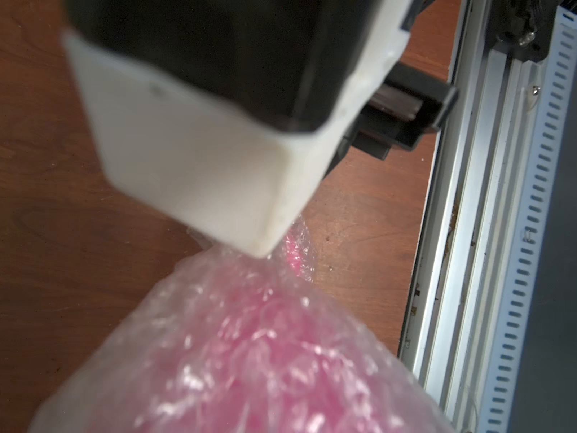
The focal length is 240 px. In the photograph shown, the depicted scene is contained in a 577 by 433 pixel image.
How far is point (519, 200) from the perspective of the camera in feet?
0.886

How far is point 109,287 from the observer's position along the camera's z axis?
0.629 ft

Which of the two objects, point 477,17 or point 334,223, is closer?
point 334,223

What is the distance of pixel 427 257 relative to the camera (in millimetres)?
257

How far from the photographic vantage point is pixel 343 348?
64 millimetres

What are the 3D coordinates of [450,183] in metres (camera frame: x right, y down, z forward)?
(0.169, -0.032, 0.257)

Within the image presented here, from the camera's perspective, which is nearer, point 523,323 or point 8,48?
point 8,48

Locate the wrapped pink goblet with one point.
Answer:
[259, 356]

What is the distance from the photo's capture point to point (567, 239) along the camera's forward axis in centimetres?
28.2

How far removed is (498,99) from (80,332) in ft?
1.482

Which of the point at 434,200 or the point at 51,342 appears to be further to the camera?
the point at 434,200

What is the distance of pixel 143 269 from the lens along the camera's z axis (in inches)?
7.74

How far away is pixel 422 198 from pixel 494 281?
12.1 centimetres

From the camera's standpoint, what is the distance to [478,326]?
260 mm

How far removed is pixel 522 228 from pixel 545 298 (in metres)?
0.080

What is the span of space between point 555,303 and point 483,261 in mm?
105

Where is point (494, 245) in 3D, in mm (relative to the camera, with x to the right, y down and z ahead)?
(221, 29, 264)

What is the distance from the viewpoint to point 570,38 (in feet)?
0.928
